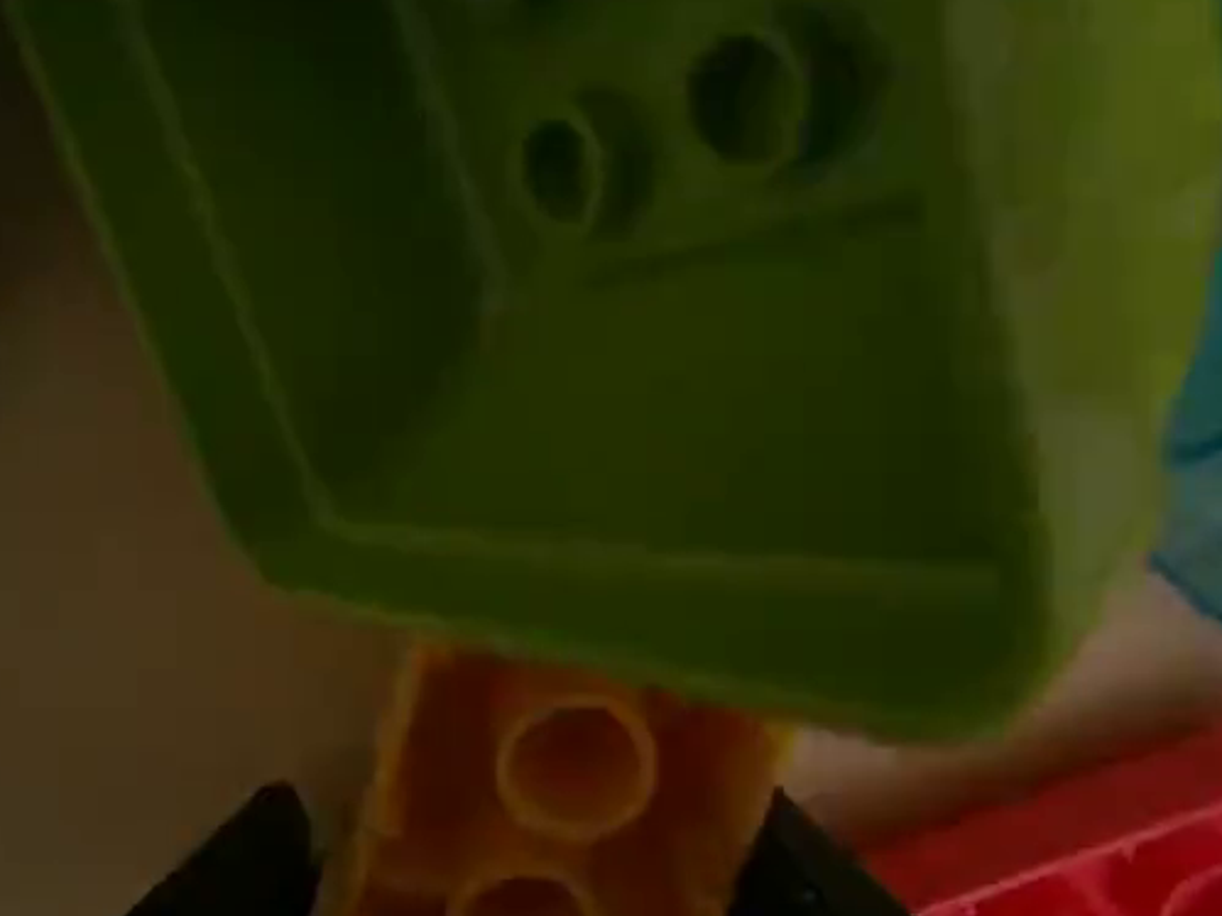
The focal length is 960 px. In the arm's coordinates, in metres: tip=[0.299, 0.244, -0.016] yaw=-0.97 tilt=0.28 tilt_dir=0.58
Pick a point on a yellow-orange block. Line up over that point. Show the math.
Yellow-orange block: pixel (549, 865)
Going straight down, the gripper lands at: (515, 829)
Offset right in the picture ≈ 0.003 m
Offset up in the picture ≈ 0.008 m (as if seen from straight overhead; perspective puts the point's pixel below the landing spot)
Picture right, in the arm's axes = (cos(yaw), sin(yaw)) = (cos(-0.97), sin(-0.97)) = (0.565, -0.825)
Picture up, in the arm's axes = (-sin(yaw), cos(yaw)) = (0.825, 0.565)
Move = offset right · picture right + offset up · picture up = 0.003 · (0.565, -0.825) + 0.008 · (0.825, 0.565) = (0.008, 0.002) m
Target = tip + move = (0.299, 0.244) + (0.008, 0.002) = (0.307, 0.246) m
Distance to move = √(0.008² + 0.002²) = 0.008 m
Lined up before moving (within 0.02 m)? 0.008 < 0.02, so yes
